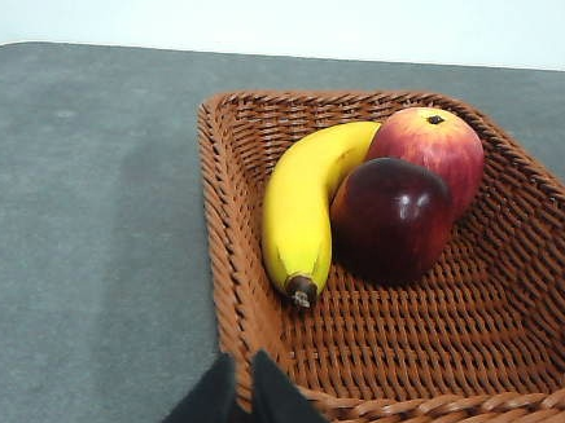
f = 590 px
Input: the wicker basket at pixel column 468, row 417 vs point column 197, row 298, which is further away
Output: Point column 197, row 298.
Input: For my depth test, please say which of point column 118, row 70 and the dark maroon fruit at pixel column 394, row 217 is the farther object.
Output: Point column 118, row 70.
Input: Tell me how far into the scene the red-orange fruit at pixel column 429, row 139 sits, measured from the camera. Give it in centimetres.
Output: 33.7cm.
Input: Is point column 161, row 338 nearer than 60cm to the camera or not? (yes/no)
Output: Yes.
Input: Is the banana at pixel column 301, row 210 nearer to the point the photo was taken from than point column 341, row 1? (yes/no)
Output: Yes.
Input: Find the real distance, not the image one, between the banana at pixel column 301, row 210 and point column 150, row 373. Give it in centimetres.
Output: 11.1cm.
